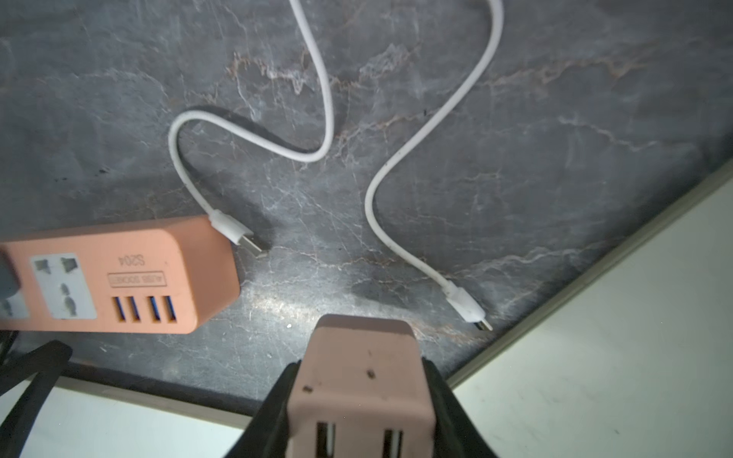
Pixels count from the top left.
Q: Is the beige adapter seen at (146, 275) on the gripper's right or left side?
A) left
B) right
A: A)
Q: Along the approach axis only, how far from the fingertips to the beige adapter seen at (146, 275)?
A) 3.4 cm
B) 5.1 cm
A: A)
